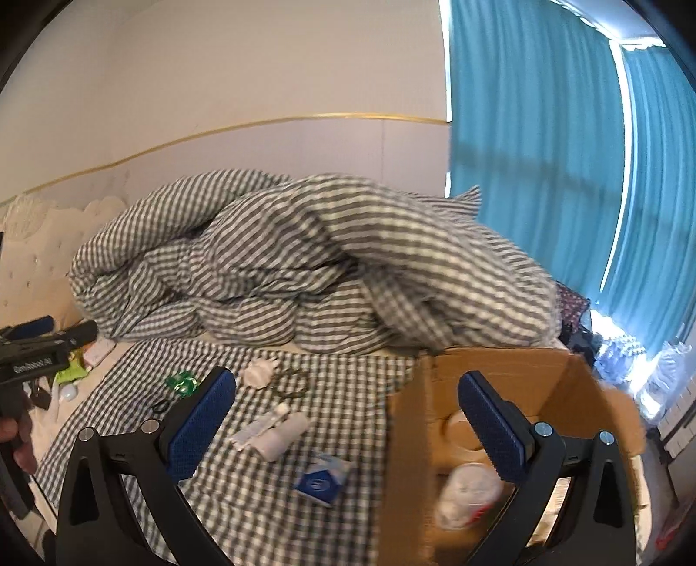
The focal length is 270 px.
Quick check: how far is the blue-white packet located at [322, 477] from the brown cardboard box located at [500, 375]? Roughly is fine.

approximately 11 inches

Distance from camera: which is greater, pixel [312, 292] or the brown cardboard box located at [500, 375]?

pixel [312, 292]

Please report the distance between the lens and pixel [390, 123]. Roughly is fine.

approximately 43 inches

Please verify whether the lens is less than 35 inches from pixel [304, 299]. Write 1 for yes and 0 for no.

1

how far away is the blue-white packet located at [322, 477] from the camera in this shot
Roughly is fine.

approximately 12 inches

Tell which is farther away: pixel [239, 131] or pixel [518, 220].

pixel [518, 220]

